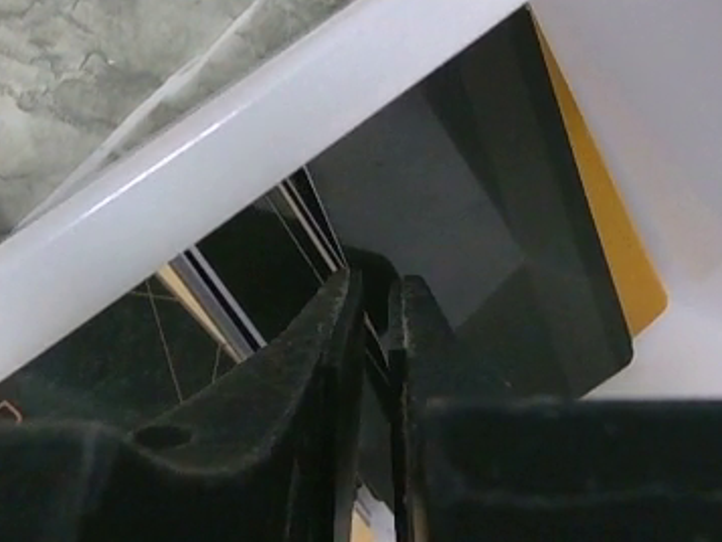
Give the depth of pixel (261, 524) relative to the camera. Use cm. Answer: Maybe 6.7 centimetres.
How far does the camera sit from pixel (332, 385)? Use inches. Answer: Around 4.4 inches.
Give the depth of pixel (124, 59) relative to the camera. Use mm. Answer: I'd say 149 millimetres.
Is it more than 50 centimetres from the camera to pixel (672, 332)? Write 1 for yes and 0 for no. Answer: 0
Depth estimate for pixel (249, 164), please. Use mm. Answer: I'd say 81 millimetres.
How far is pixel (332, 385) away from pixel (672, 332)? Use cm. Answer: It's about 10.5 centimetres.
